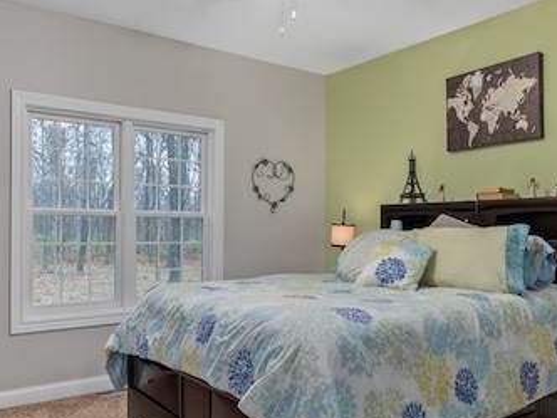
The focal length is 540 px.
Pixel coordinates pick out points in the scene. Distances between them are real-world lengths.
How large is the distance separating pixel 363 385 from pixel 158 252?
2.77 meters

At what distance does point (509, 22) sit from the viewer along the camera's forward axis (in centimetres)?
357

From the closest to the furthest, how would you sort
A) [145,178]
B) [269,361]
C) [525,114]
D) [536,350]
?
[269,361], [536,350], [525,114], [145,178]

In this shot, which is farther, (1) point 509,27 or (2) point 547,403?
(1) point 509,27

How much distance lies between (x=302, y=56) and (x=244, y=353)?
10.5 feet

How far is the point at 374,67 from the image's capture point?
458 centimetres

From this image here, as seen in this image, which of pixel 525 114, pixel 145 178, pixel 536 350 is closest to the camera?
pixel 536 350

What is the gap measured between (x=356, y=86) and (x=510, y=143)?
63.2 inches

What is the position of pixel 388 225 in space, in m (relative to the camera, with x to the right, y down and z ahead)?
(0.82, 0.13, 4.02)

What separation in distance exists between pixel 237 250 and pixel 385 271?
186cm

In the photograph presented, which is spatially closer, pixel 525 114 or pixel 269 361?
pixel 269 361

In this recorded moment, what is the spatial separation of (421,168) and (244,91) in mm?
1588

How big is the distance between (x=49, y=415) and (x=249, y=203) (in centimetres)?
216

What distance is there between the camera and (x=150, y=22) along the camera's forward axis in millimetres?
3825

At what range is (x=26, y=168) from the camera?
3.55 m

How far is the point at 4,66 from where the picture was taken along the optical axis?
136 inches

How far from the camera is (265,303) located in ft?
7.17

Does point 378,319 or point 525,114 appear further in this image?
point 525,114

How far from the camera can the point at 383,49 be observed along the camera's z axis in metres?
4.36

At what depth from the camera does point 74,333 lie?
3707mm

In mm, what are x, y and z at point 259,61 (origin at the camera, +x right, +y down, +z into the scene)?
(-163, -1250, 4636)

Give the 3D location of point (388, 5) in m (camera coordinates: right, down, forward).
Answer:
(0.71, -1.30, 3.52)

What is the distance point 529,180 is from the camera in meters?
3.42
